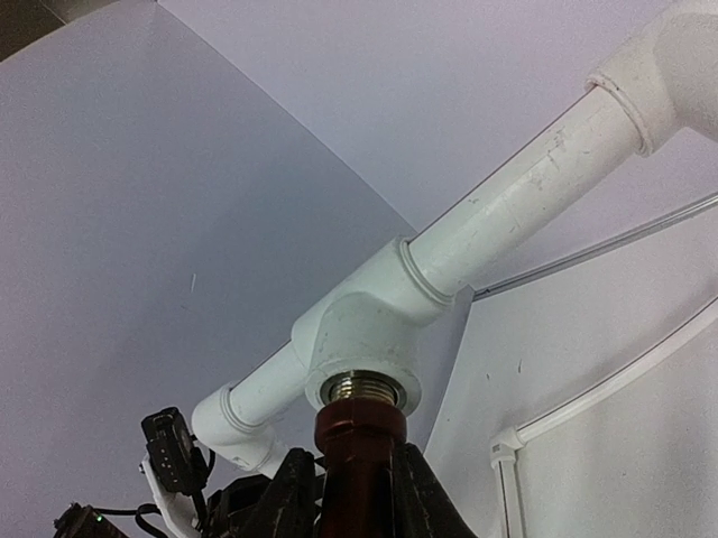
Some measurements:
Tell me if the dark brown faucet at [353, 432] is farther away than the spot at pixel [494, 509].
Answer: No.
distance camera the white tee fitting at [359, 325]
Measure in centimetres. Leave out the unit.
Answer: 12.2
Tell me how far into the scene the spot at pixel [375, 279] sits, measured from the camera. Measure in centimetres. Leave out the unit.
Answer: 13.5
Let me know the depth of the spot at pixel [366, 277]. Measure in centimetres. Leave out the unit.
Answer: 13.8
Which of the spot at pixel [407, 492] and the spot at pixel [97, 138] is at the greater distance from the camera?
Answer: spot at pixel [97, 138]
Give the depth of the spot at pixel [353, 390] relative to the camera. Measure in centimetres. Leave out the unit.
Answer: 10.4
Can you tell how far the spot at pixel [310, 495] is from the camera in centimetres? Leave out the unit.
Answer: 7.1
